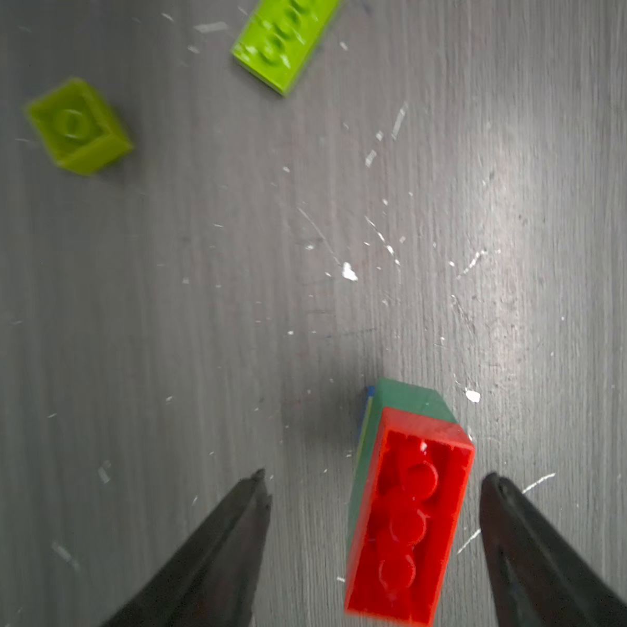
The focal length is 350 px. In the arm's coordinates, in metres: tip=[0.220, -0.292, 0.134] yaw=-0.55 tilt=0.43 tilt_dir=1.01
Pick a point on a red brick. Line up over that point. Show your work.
Red brick: pixel (410, 521)
Spot straight below the gripper: (366, 454)
Error right in the image: about 0.015 m
Error up in the image: about -0.018 m
Image right, in the arm's axes = (cos(yaw), sin(yaw)) = (cos(-0.55), sin(-0.55)) = (0.853, -0.523)
Image up, in the arm's axes = (-sin(yaw), cos(yaw)) = (0.523, 0.853)
Move = error right * image right + error up * image up = 0.015 * (0.853, -0.523) + (-0.018) * (0.523, 0.853) = (0.003, -0.023) m
Goal = tip + move = (0.220, -0.292) + (0.003, -0.023) = (0.223, -0.315) m
Distance to move = sqrt(0.003^2 + (-0.023)^2) = 0.023 m
Lined up already (within 0.02 m)? 0.023 >= 0.02, so no
